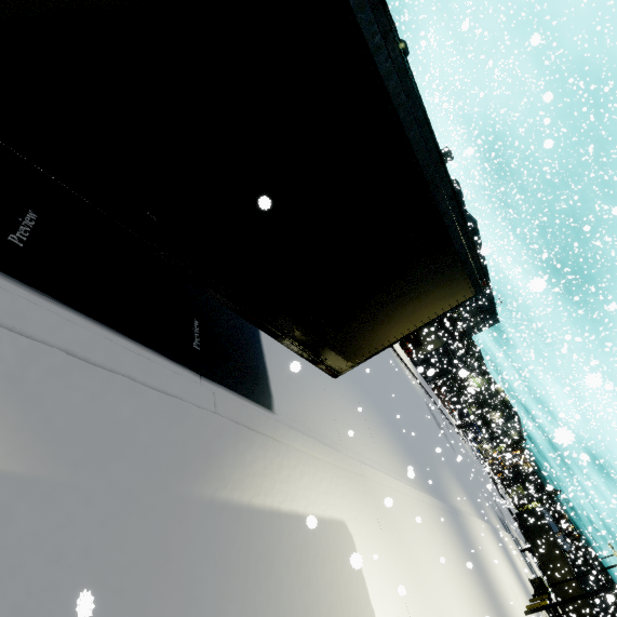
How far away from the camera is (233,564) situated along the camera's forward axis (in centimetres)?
343

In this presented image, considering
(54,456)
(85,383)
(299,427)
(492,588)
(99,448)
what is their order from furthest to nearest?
(492,588) > (299,427) > (85,383) > (99,448) > (54,456)

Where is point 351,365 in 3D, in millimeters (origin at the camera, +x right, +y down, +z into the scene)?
(741, 993, 5832)

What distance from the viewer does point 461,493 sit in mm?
23076

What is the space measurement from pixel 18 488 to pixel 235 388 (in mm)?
3525

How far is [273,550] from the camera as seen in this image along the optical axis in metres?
4.04

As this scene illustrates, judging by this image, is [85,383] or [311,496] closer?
[85,383]

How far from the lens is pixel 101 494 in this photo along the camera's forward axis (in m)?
2.71

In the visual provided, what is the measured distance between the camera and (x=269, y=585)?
3687 millimetres

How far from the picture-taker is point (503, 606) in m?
13.8

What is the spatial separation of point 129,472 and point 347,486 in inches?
198

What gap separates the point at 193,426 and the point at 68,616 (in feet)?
6.52

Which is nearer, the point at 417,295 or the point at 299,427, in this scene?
the point at 417,295

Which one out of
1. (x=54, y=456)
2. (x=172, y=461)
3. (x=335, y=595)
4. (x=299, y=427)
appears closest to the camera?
(x=54, y=456)

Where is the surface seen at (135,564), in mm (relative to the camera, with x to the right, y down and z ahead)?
(-1357, 2023, 2641)

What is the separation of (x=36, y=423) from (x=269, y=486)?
3005 millimetres

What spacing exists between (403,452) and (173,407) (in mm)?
12717

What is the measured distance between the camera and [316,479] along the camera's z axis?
232 inches

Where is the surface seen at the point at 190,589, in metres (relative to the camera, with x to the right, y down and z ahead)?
(-1.02, 2.45, 2.91)

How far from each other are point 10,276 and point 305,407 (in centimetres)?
590

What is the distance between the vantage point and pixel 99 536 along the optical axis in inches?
99.7

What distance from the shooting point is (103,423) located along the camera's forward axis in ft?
10.1

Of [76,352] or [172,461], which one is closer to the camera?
[76,352]
